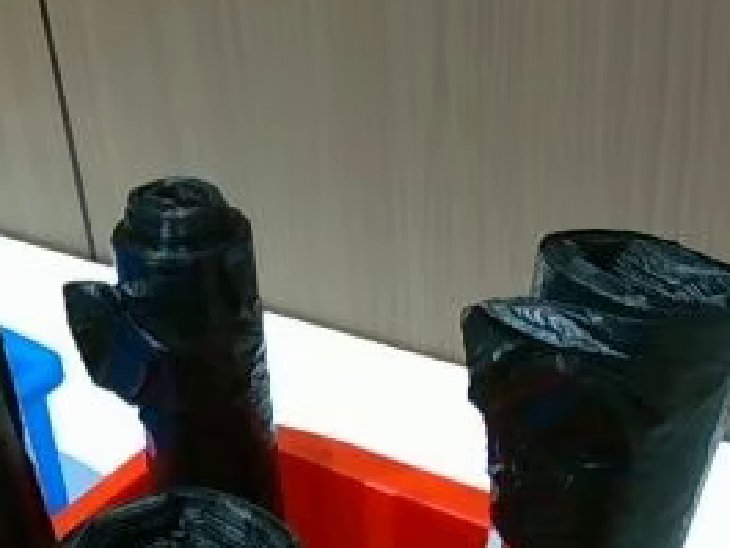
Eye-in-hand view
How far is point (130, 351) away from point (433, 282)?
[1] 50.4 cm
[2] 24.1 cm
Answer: 2
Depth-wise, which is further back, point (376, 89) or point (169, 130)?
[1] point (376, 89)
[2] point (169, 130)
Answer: 2
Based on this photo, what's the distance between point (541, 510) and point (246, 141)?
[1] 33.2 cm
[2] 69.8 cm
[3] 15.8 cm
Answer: 1
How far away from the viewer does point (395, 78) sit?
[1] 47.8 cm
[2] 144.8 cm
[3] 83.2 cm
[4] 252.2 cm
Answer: 1
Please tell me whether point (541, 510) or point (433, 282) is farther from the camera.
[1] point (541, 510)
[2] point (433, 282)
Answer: 2
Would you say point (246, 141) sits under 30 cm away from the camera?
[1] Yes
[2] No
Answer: 2
